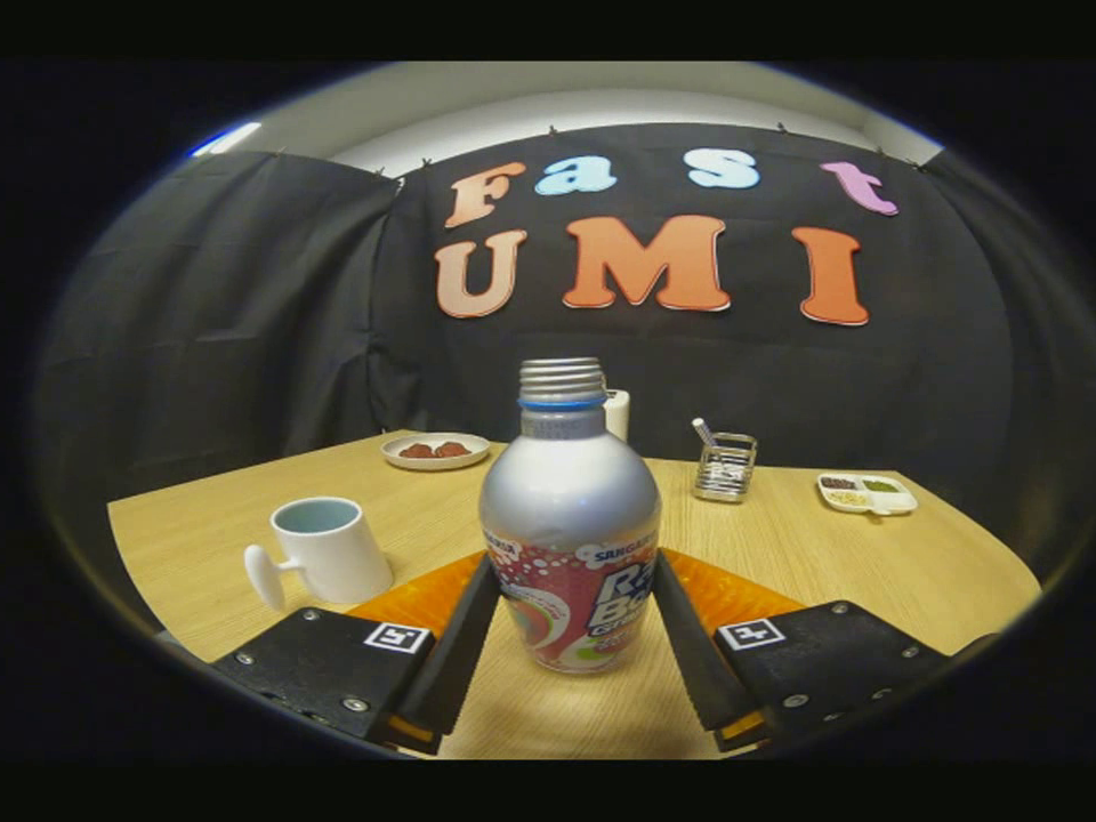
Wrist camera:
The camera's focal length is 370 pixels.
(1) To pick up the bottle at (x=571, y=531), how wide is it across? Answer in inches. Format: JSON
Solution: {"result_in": 2.3}
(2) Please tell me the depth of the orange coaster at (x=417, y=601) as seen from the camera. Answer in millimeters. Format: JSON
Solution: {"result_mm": 102}
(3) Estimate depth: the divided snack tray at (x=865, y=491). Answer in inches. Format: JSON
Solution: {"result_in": 18.9}
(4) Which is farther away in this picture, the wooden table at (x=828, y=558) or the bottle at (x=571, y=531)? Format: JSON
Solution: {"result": "wooden table"}
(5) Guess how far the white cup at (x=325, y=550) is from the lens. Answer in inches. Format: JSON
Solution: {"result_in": 8.9}
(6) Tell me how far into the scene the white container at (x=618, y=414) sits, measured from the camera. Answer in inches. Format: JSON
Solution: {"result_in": 20.6}
